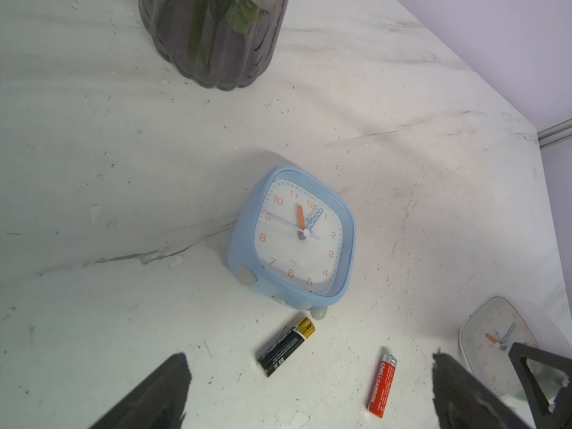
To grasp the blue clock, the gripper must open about 3.6 inches.
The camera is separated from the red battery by 9.5 inches.
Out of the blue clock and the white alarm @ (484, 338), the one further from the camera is the white alarm.
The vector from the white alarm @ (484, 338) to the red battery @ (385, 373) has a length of 4.7 inches.
